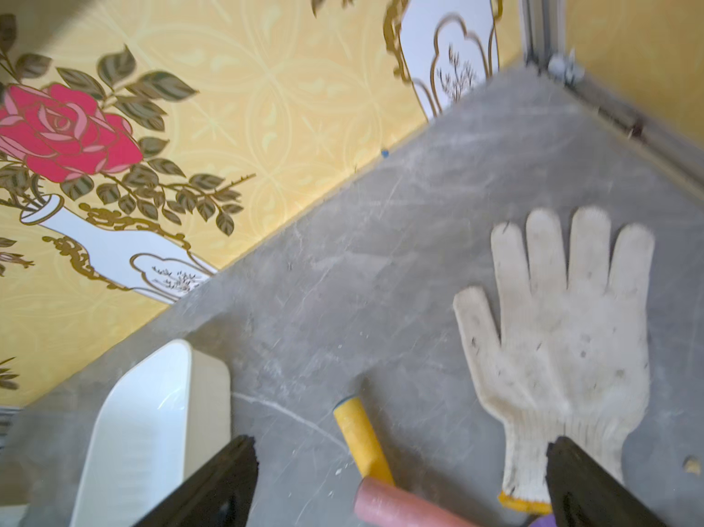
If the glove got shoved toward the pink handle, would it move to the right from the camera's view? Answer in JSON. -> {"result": "no"}
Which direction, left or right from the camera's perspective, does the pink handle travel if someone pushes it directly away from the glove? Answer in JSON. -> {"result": "left"}
